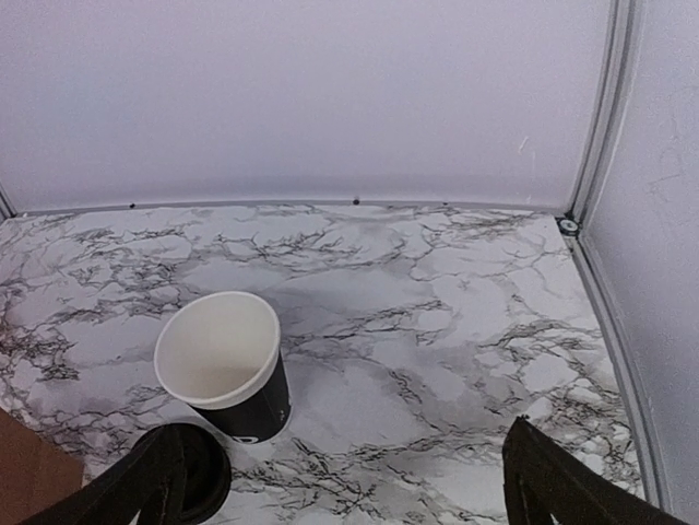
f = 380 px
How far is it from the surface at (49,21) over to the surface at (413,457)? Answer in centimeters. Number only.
76.2
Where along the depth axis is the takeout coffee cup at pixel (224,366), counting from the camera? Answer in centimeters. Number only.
28.5
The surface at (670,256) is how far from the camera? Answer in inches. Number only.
11.5
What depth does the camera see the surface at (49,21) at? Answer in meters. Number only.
0.394
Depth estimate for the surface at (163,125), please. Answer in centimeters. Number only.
51.4
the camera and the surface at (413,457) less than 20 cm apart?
nope
